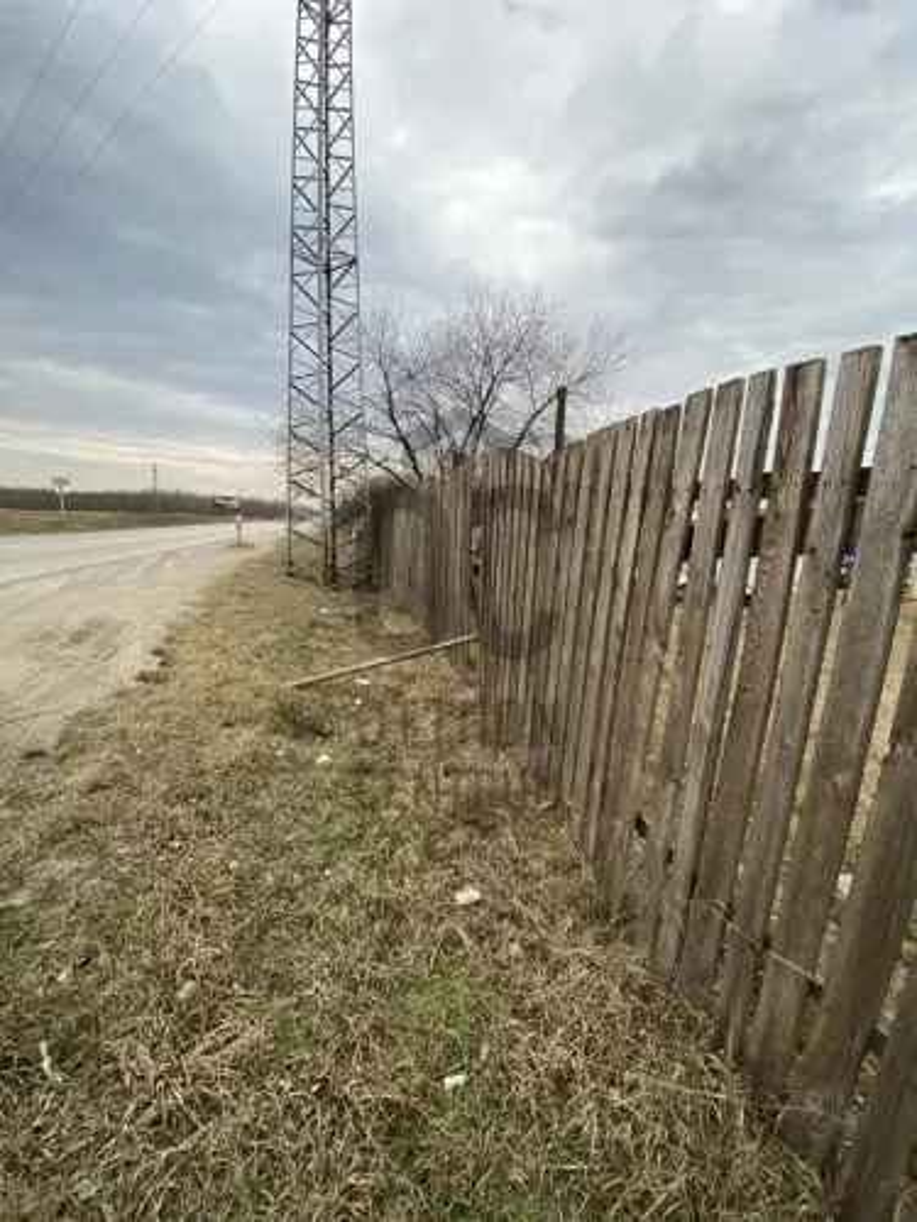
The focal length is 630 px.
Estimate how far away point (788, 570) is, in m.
1.411
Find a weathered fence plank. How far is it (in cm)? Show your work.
Location: (795, 697)
Edge pixels: (727, 1049), (864, 355)
Size in pixels = sqrt((864 - 727)^2 + (1049 - 355)^2) = 707 px
True size: about 160.0 cm
Distance = focal length * true size / size in pixels = 630 * 160.0 / 707 = 142.6 cm
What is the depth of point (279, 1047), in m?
1.647
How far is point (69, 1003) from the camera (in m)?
1.776
